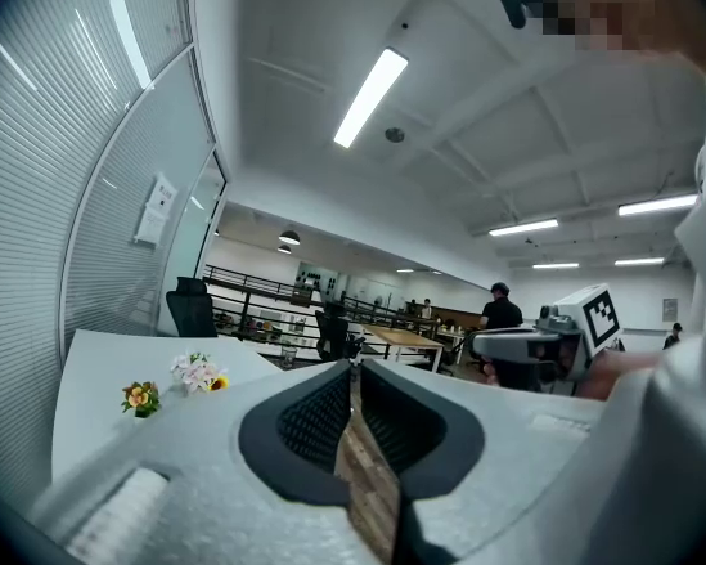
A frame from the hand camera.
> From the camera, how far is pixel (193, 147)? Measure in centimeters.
111.6 centimeters
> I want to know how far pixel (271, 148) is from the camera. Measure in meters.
2.578 meters
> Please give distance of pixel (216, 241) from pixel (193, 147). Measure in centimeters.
349.5 centimeters
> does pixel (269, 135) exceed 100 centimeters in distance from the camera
Yes
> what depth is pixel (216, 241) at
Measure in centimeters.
403.8 centimeters
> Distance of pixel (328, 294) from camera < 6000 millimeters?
Yes
